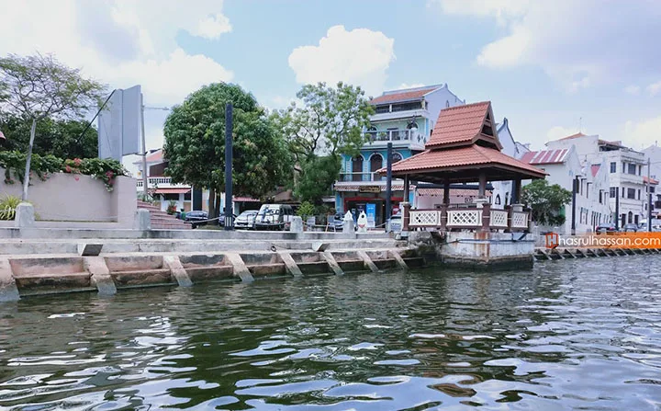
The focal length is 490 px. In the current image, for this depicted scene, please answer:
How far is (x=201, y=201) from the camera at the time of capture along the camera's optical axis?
41.4 meters

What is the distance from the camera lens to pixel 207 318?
766cm

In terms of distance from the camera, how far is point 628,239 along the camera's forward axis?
32938 mm

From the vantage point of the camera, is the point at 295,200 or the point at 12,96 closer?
the point at 12,96

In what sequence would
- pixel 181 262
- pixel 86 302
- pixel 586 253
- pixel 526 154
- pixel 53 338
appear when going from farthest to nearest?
1. pixel 526 154
2. pixel 586 253
3. pixel 181 262
4. pixel 86 302
5. pixel 53 338

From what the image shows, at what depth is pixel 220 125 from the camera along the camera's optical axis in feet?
86.0

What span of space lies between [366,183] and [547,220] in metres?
15.4

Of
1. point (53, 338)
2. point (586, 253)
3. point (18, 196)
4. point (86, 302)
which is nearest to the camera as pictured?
point (53, 338)

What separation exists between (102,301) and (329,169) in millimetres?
26413

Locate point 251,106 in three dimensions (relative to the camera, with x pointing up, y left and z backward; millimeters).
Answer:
(6022, 4823, -29469)

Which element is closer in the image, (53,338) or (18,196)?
(53,338)

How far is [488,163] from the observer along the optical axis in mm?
16766

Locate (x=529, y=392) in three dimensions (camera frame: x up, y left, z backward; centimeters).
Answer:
(-174, -185, -453)

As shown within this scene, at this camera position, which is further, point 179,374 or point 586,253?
point 586,253

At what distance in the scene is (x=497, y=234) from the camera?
17.8m

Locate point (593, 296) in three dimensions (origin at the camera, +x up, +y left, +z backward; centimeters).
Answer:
(-212, -613, -1131)

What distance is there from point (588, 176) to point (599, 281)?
118 feet

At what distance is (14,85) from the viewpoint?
17328 millimetres

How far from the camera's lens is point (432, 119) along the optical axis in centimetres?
3844

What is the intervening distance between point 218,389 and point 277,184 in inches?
1002

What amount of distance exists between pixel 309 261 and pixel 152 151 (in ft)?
131

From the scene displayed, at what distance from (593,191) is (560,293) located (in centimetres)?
4178

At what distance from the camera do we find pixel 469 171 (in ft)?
65.0
